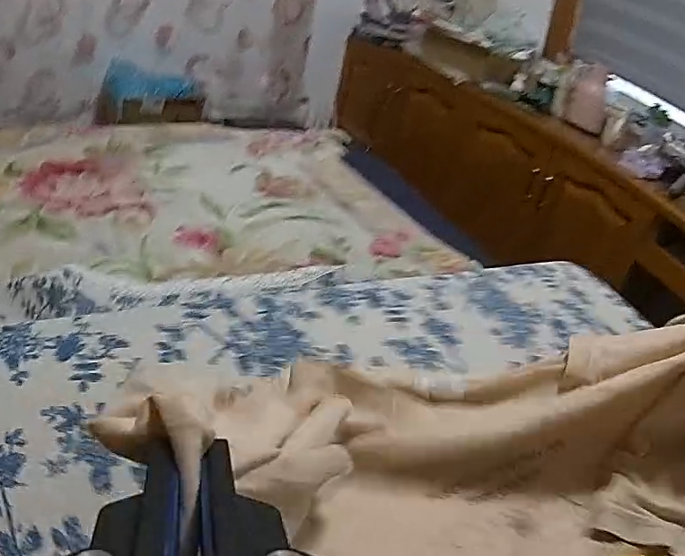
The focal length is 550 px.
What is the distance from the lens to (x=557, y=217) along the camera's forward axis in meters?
1.591

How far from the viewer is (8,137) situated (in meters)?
1.115

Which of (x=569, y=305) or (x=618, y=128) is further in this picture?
(x=618, y=128)

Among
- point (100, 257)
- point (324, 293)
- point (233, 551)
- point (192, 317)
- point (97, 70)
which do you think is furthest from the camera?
point (97, 70)

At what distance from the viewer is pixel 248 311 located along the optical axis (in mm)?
371

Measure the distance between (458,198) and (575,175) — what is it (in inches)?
19.08

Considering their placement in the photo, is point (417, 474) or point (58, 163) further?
point (58, 163)

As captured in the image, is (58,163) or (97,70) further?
(97,70)

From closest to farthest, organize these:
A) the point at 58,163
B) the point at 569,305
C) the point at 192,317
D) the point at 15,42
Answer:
1. the point at 192,317
2. the point at 569,305
3. the point at 58,163
4. the point at 15,42

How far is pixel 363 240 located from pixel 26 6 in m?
1.445

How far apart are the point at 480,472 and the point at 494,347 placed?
0.134m

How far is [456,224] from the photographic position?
194.4 centimetres

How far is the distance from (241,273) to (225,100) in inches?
56.95

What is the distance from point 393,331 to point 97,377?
0.209 m

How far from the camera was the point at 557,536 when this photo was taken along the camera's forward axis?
0.275 meters

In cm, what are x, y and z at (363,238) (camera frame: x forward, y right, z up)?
(113.6, 4.4, 8.1)

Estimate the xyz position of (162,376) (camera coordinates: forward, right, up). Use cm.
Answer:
(29.7, -10.1, -5.6)

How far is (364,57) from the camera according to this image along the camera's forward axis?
7.463 feet

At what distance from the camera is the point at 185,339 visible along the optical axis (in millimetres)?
329

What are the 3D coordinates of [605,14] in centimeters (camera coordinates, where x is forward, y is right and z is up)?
(178.0, 107.7, 98.7)

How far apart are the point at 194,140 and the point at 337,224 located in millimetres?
479

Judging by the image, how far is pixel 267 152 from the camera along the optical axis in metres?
1.410

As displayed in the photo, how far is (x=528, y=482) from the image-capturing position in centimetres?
30.6
